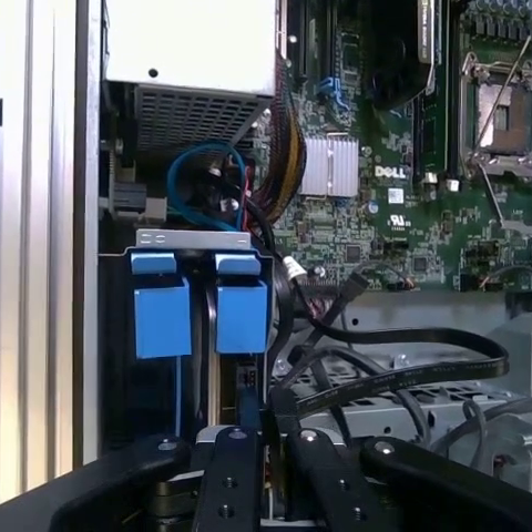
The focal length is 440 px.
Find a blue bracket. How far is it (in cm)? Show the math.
Position in the image: (162, 296)
Endpoints: (159, 253), (164, 356)
Span in the image = √((164 − 159)² + (356 − 253)²) = 103 px
Physical span ≈ 3.9 cm
Depth = focal length × physical span ÷ span in the image = 440 × 3.9 ÷ 103 = 16.7 cm
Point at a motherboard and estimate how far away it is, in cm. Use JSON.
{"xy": [452, 196], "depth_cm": 34.6}
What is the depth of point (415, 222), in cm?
33.9
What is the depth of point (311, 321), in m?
0.316
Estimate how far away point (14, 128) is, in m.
0.297
